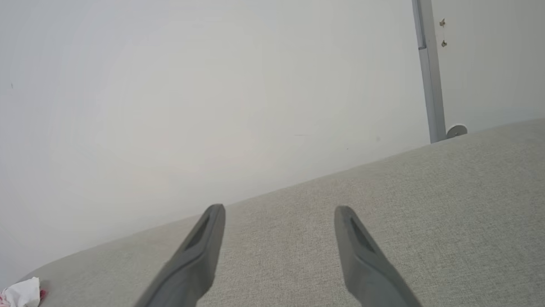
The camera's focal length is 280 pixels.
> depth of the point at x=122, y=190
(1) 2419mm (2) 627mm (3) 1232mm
(2) 627mm
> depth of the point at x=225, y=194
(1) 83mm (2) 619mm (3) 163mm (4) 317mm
(2) 619mm
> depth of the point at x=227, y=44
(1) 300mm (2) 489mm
(2) 489mm
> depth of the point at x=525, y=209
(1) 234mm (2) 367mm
(1) 234mm
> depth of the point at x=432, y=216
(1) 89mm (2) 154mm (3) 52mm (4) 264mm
(4) 264mm
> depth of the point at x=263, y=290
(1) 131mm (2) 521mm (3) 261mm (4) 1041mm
(3) 261mm
